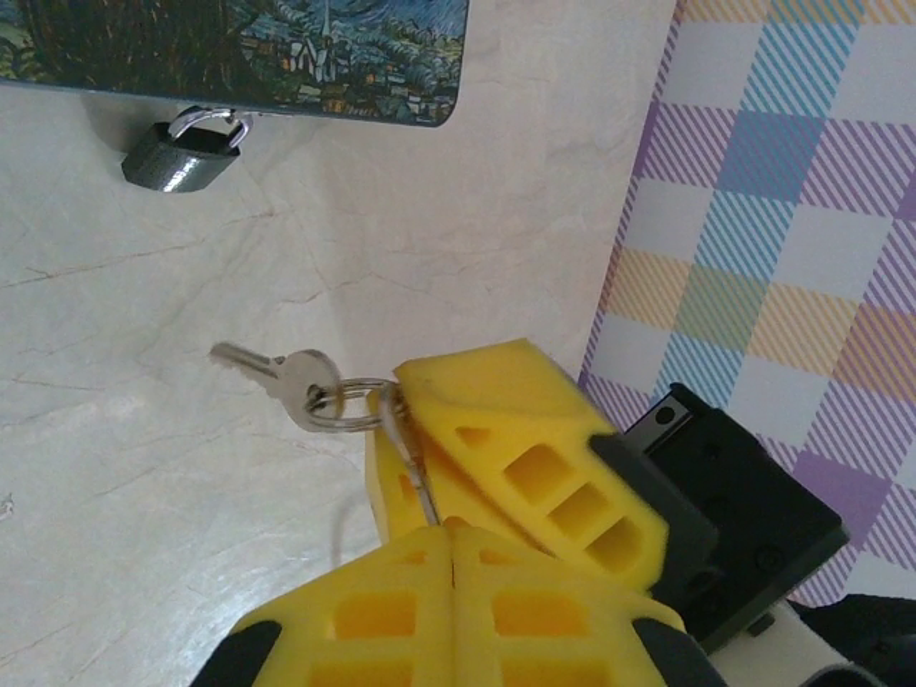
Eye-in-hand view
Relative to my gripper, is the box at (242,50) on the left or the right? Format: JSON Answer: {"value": "left"}
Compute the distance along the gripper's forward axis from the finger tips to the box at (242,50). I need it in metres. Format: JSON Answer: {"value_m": 0.105}
